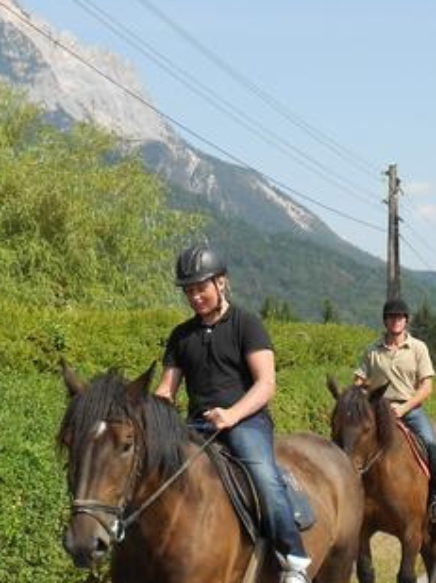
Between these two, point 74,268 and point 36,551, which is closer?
point 36,551

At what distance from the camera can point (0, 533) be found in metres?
7.83

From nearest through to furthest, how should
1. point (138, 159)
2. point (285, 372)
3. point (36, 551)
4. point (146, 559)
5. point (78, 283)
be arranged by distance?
point (146, 559) < point (36, 551) < point (285, 372) < point (78, 283) < point (138, 159)

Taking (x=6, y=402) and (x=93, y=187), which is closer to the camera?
(x=6, y=402)

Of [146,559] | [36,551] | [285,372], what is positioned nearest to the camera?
[146,559]

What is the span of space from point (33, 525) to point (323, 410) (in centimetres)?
1141

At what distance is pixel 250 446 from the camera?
21.1 feet

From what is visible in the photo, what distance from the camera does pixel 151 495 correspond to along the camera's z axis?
565 cm

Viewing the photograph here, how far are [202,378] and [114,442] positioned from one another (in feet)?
4.29

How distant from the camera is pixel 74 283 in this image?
23043 mm

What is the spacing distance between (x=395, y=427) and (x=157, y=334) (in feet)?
16.2

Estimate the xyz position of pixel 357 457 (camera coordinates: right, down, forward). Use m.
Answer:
(1.22, 1.45, 10.25)

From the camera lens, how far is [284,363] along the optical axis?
802 inches

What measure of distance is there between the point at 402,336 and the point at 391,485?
1.55 m

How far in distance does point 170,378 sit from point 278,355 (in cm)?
1327

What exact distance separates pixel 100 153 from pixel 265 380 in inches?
834

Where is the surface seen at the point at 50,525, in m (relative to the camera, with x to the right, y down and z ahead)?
(-1.27, 1.77, 8.75)

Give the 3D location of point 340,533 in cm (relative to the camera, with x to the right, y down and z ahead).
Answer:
(77, 151, 728)

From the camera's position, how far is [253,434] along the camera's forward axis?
21.2 feet

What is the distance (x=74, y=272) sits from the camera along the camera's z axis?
23.4m

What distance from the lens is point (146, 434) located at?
18.3ft

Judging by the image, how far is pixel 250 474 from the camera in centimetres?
640

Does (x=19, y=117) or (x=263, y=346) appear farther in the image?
(x=19, y=117)
